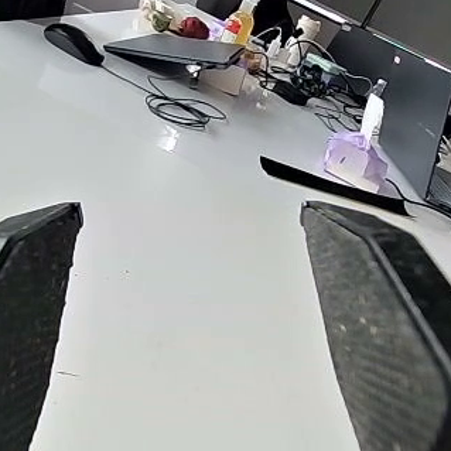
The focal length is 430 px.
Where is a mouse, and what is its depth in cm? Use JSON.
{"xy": [62, 36], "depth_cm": 69.4}
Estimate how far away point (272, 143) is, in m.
0.749
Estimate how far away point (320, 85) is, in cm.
130.5
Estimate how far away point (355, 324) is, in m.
0.074
